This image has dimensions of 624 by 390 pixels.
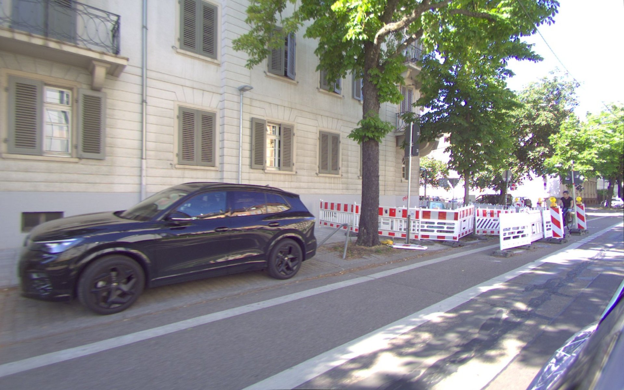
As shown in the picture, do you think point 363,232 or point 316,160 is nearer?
point 363,232

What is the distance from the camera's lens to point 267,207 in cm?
602

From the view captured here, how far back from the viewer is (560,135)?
82.4 ft

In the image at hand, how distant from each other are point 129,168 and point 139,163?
0.27 m

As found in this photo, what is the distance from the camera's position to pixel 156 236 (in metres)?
4.29

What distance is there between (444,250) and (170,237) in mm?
7583

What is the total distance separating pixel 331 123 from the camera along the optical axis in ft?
44.2

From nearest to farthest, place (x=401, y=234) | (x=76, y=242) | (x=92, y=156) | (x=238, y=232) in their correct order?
(x=76, y=242) < (x=238, y=232) < (x=92, y=156) < (x=401, y=234)

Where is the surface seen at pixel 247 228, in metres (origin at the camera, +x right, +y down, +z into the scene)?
(-0.97, 0.57, 5.16)

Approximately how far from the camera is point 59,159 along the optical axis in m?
7.71

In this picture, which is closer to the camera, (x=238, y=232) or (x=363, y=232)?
(x=238, y=232)

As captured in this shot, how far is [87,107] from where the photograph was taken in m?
8.07

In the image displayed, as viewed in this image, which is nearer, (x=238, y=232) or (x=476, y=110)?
(x=238, y=232)

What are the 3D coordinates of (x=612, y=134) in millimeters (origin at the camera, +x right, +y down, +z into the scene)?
(34551, -6157, 36585)

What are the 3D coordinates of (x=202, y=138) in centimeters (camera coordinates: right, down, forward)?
(-328, -157, 1004)

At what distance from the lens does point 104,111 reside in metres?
8.25

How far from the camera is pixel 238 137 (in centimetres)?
1057

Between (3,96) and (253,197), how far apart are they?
6247 mm

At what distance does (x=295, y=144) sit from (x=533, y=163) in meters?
29.8

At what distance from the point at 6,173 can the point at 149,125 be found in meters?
3.24

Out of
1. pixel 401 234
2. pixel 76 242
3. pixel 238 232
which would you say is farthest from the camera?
pixel 401 234

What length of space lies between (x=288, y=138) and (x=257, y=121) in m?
1.46

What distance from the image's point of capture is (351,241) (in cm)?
895
